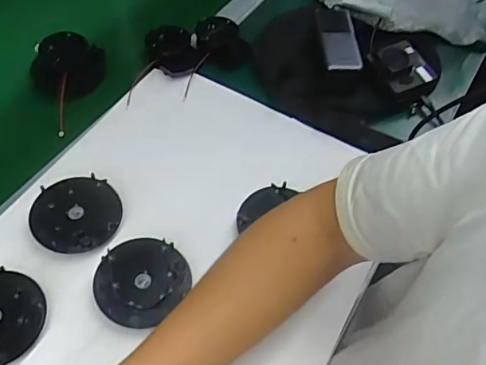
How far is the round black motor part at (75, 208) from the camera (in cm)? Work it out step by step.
Edges: (29, 213), (123, 213)
Actual span ≈ 10.2 cm
Apparent span = 123 - 29 = 94 px
Focal length ≈ 510 px
Distance from the camera = focal length × actual span / apparent span = 510 × 10.2 / 94 = 55.3 cm
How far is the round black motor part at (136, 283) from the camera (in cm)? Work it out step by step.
Edges: (92, 283), (191, 283)
Actual span ≈ 10.1 cm
Apparent span = 191 - 92 = 99 px
Distance from the camera = focal length × actual span / apparent span = 510 × 10.1 / 99 = 52.0 cm
